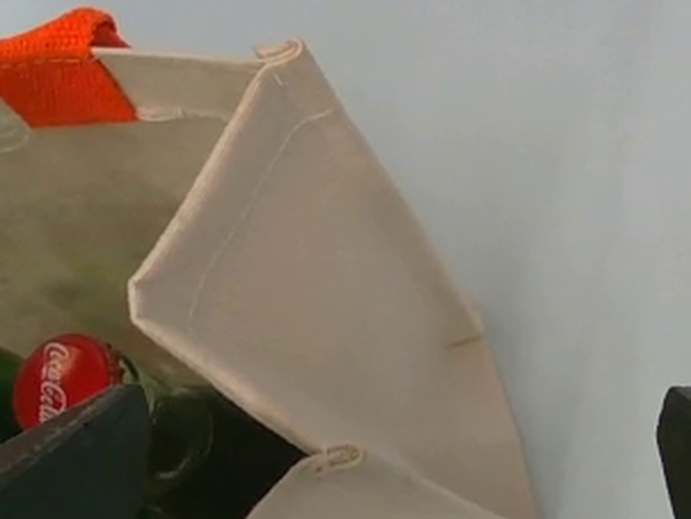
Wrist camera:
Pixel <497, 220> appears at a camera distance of 46.0 cm.
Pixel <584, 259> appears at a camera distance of 43.5 cm.
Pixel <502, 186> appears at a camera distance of 46.8 cm.
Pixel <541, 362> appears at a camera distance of 41.9 cm.
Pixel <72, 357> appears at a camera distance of 21.3 cm.
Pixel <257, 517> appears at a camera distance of 17.8 cm.
